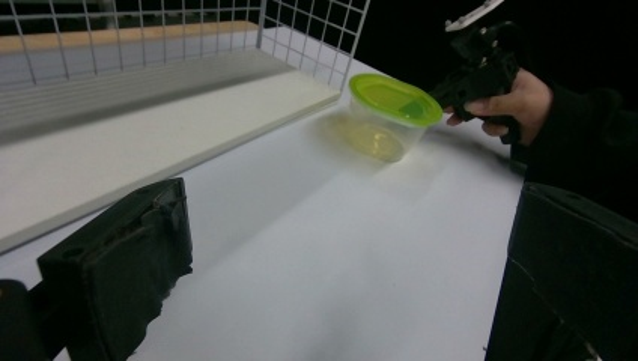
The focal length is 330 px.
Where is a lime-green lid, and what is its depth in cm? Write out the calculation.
Location: (394, 100)
Edges: (350, 83), (440, 117)
Size in pixels = sqrt((440 - 350)**2 + (117 - 83)**2) = 96 px
Real size ~ 10.5 cm
Depth = focal length * real size / size in pixels = 330 * 10.5 / 96 = 36.1 cm
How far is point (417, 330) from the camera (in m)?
0.210
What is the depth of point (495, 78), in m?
0.358
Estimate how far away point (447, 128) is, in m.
0.473
